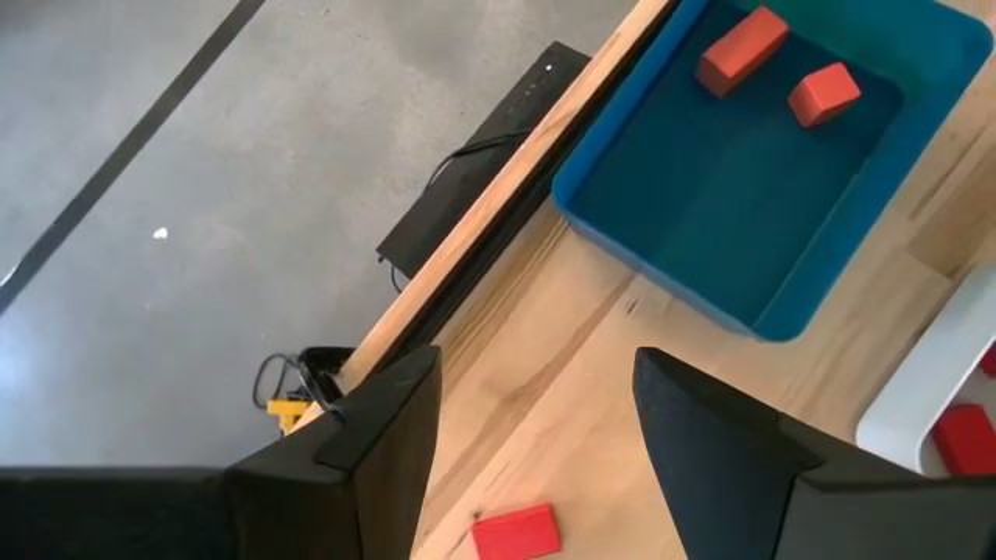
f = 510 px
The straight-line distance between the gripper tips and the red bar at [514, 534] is 31 centimeters.
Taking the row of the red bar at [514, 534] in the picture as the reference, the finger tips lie above it.
